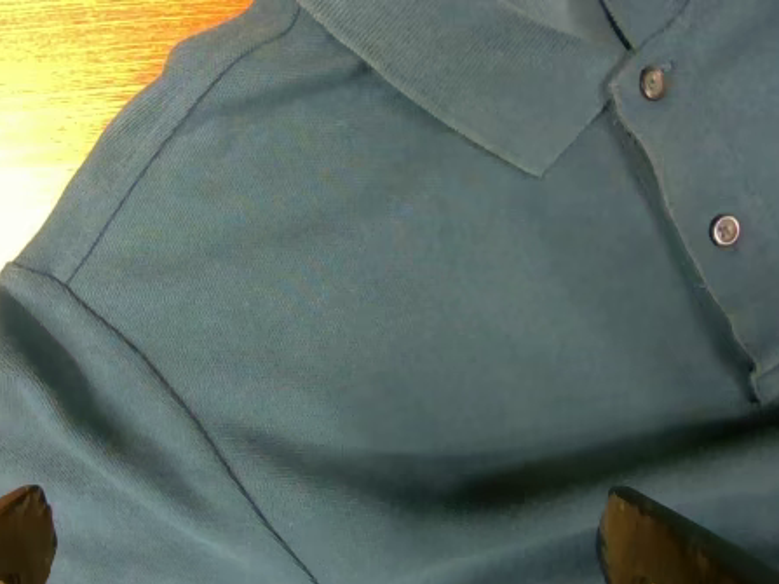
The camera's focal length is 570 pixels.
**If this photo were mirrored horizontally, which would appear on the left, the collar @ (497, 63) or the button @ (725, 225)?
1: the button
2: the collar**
1

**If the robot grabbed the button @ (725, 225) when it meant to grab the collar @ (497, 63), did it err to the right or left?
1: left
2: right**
2

